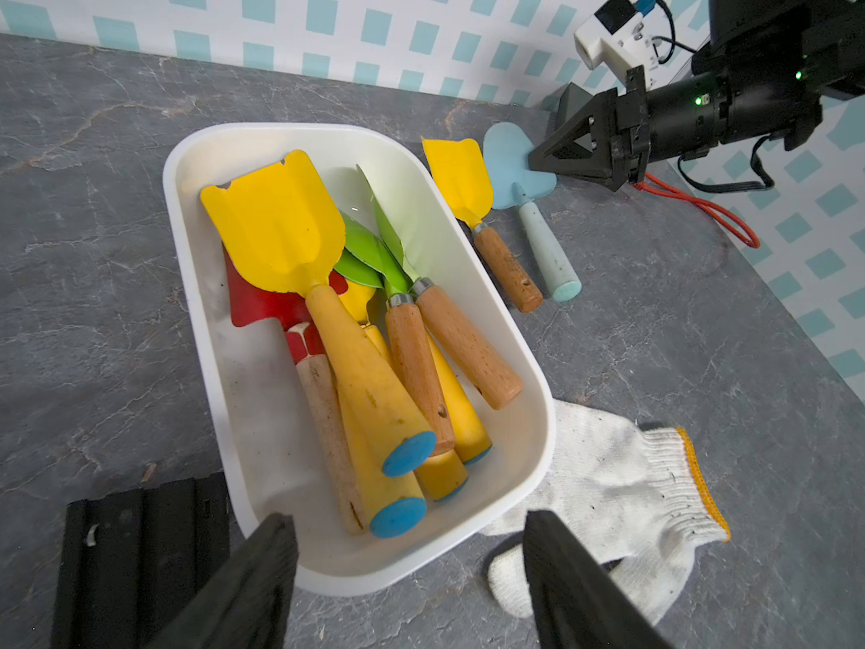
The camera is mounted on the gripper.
sideways + vertical offset from gripper axis to the red shovel
(in centimeters)
Answer: It needs 8.5cm to the left and 0.0cm up.
How far are the gripper fingertips from the white storage box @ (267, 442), in centimeters?
Answer: 13.6cm, roughly.
How far in front of the end effector tip, along its axis, is the red shovel, in centimeters?
Answer: Around 13.4cm forward.
